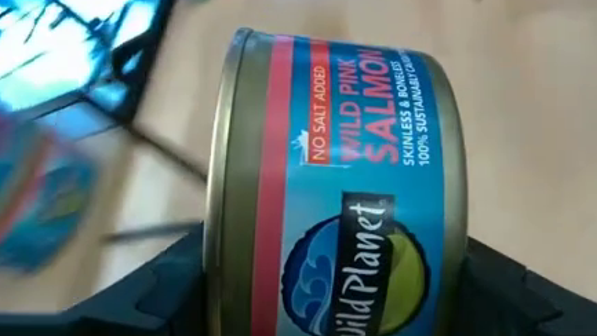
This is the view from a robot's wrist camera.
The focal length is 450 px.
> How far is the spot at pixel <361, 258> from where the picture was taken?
2.9 in
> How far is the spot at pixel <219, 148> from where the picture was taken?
2.9 in
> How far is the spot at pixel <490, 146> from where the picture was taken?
11.4 in
